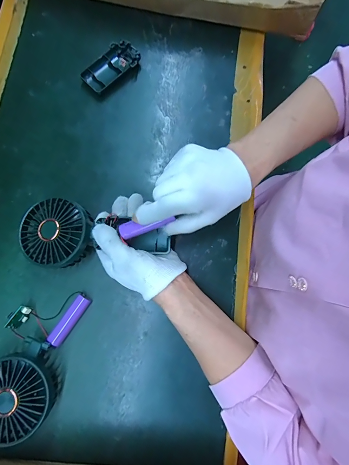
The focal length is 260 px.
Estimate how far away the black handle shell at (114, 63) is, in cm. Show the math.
Edges: (90, 87), (132, 46)
Actual size ≈ 9.2 cm
Size in the image = √((132 − 90)² + (87 − 46)²) = 59 px
Distance = focal length × actual size / size in the image = 260 × 9.2 / 59 = 40.5 cm
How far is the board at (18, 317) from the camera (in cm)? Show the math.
Edges: (5, 328), (30, 307)
Actual size ≈ 4.1 cm
Size in the image = √((30 − 5)² + (328 − 307)²) = 33 px
Distance = focal length × actual size / size in the image = 260 × 4.1 / 33 = 32.3 cm
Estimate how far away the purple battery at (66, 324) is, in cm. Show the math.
Edges: (85, 297), (51, 345)
Actual size ≈ 7.4 cm
Size in the image = √((85 − 51)² + (345 − 297)²) = 59 px
Distance = focal length × actual size / size in the image = 260 × 7.4 / 59 = 32.6 cm
